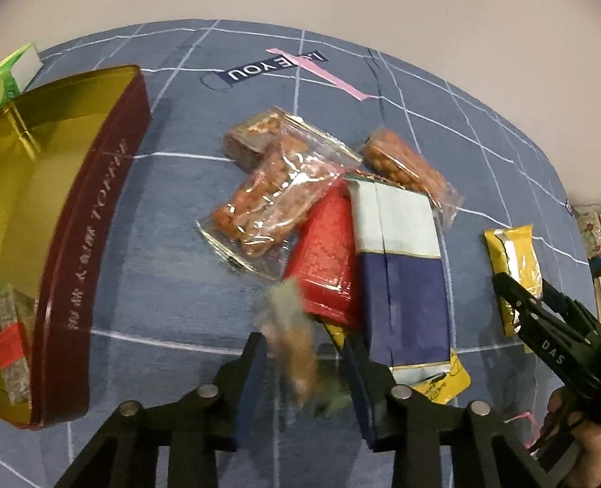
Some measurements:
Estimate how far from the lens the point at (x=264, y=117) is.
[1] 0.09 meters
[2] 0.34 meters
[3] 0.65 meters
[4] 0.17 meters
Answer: 4
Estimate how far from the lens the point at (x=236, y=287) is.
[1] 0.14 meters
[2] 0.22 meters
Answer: 1
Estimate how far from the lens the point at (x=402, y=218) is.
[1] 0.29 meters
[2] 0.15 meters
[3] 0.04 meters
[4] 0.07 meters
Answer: 2
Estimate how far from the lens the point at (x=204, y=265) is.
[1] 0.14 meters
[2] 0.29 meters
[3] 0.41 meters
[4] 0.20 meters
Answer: 1
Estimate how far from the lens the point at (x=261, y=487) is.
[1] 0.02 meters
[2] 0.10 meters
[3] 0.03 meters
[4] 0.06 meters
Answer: 2
